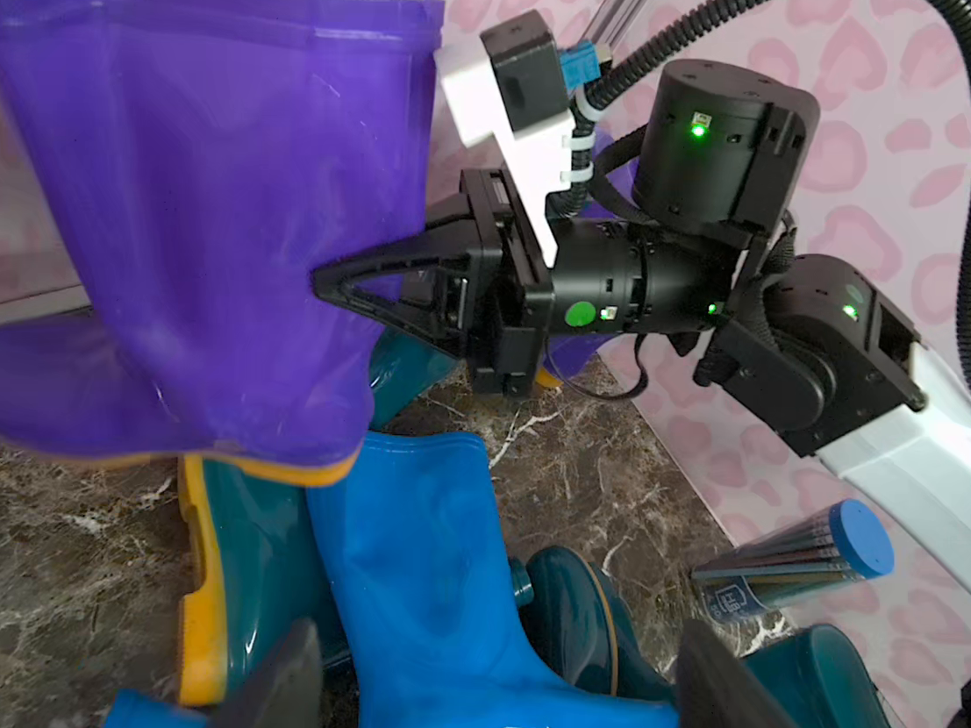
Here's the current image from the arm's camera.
(1) Should the gripper move down or up in the image to stay away from the purple rain boot seen at x=213, y=84?
Solution: down
(2) Based on the image, should the gripper go right or left to steer clear of the purple rain boot seen at x=213, y=84?
Solution: right
